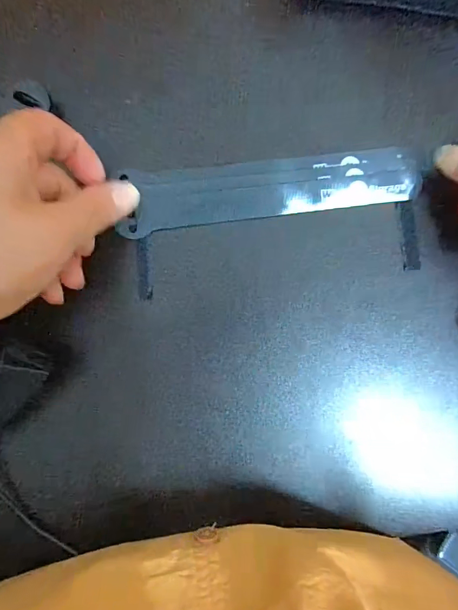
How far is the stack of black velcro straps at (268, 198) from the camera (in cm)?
26.9
